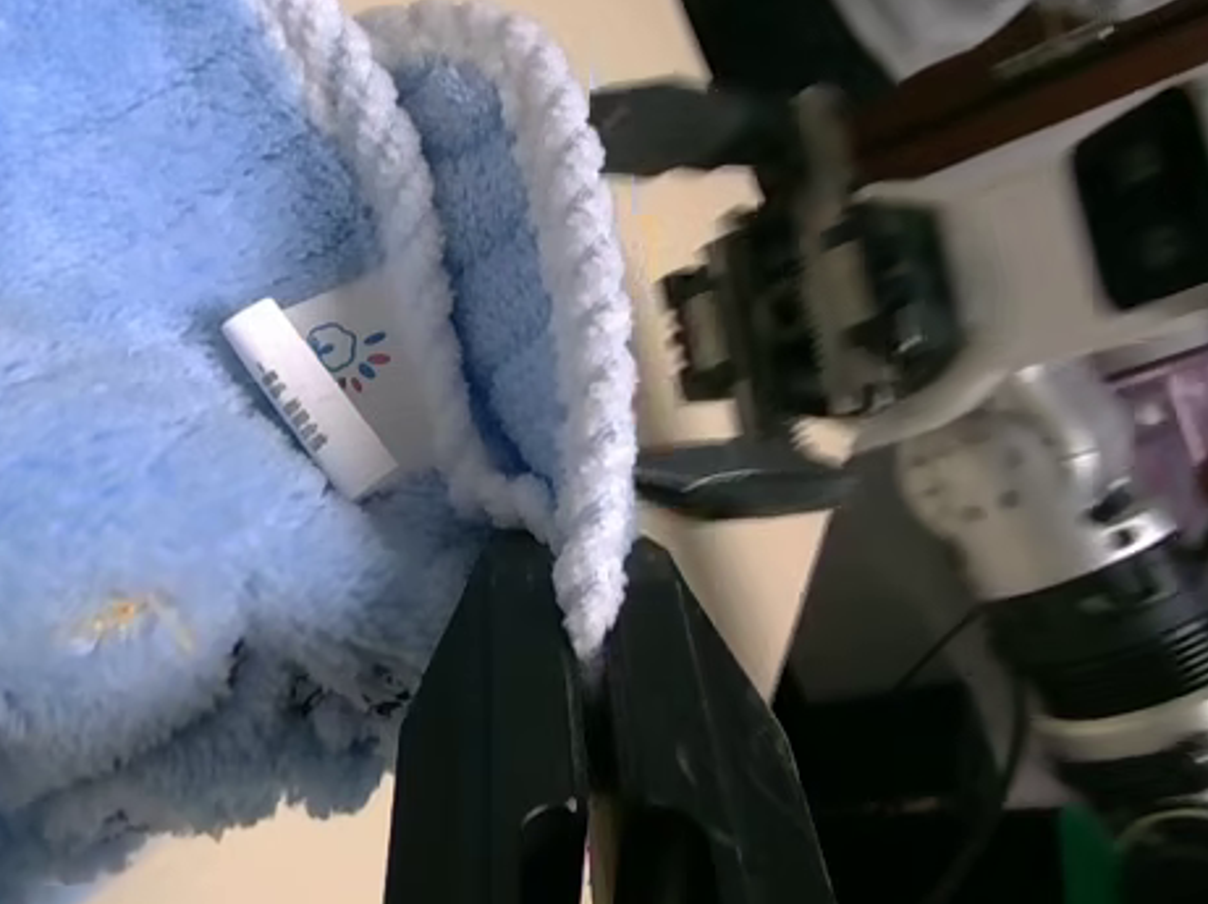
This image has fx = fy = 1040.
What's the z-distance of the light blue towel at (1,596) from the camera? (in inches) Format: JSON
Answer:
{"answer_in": 4.1}
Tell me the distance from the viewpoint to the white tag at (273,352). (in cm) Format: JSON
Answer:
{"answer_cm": 12.9}
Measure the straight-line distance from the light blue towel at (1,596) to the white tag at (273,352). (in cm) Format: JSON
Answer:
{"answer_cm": 4.3}
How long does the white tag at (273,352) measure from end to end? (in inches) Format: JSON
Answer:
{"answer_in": 1.1}
